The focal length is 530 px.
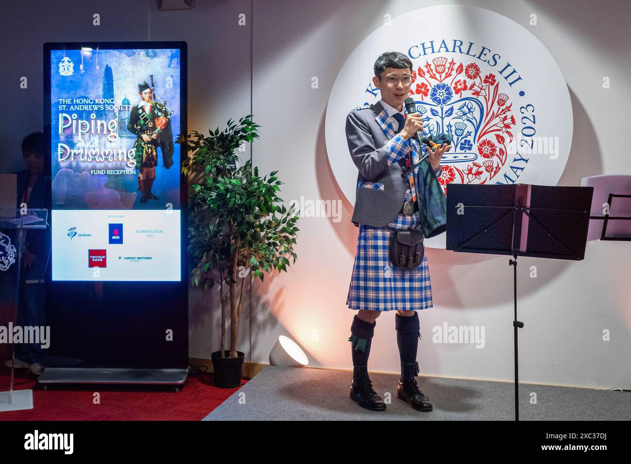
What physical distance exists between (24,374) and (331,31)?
327 cm

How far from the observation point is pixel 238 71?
12.7 ft

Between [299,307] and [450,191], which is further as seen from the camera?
[299,307]

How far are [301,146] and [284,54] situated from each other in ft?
2.21

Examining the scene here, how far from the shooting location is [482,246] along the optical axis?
261cm

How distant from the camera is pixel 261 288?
388 centimetres

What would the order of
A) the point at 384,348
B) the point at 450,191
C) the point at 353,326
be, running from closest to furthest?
the point at 450,191 → the point at 353,326 → the point at 384,348

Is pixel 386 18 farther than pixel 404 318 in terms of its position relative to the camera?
Yes

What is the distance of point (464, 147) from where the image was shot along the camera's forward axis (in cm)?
353

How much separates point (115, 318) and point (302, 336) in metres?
1.31

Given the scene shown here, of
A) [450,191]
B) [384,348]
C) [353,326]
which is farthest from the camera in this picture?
[384,348]

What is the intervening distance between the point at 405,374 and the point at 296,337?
0.99 meters

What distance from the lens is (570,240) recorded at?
2.44 metres

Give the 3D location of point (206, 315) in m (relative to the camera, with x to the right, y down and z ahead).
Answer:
(-0.82, 0.63, 3.96)

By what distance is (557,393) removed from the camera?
3.30 m

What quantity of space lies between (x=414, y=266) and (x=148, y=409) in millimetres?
1784

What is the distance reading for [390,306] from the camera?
2.93 m

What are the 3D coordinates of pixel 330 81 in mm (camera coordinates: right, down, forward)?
(105, -1067, 3744)

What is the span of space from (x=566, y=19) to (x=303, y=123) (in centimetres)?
184

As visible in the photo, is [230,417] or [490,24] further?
[490,24]

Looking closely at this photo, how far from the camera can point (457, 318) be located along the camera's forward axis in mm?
3578

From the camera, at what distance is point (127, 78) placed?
356 centimetres

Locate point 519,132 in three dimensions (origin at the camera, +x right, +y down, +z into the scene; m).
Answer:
(1.33, -0.65, 3.46)
